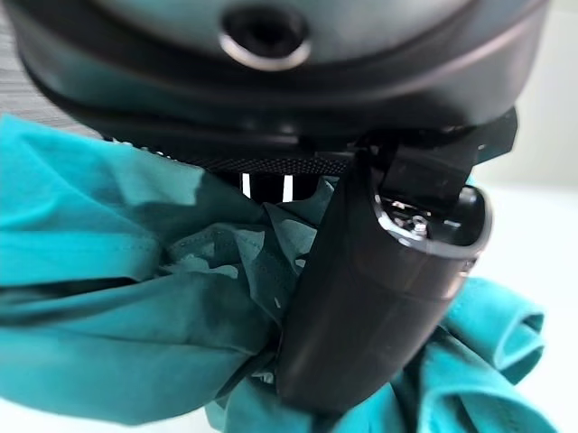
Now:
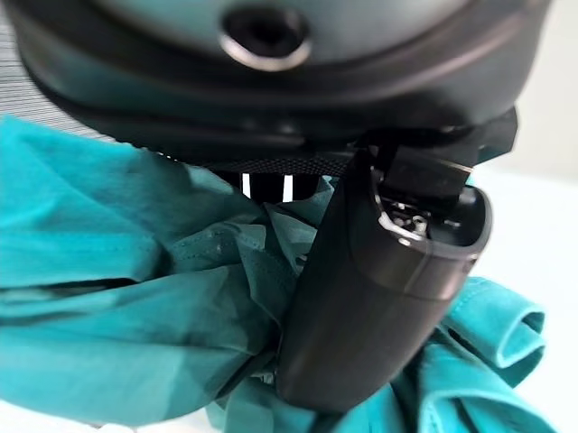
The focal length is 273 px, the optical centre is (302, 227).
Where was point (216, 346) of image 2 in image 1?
moved
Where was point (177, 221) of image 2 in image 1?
moved
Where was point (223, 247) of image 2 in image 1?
moved
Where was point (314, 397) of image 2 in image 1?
moved
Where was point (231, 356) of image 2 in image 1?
moved
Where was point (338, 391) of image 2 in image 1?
moved
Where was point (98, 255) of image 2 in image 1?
moved
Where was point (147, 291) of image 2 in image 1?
moved
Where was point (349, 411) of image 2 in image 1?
moved
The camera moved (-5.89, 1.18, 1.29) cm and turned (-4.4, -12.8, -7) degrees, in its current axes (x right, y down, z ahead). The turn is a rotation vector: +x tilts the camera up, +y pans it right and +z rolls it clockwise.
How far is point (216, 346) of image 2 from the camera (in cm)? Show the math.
Same point in image 1: it moved, so can't triangulate
Estimated depth ≈ 7.7 cm
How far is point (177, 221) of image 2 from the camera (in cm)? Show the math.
Same point in image 1: it moved, so can't triangulate
Estimated depth ≈ 8.4 cm
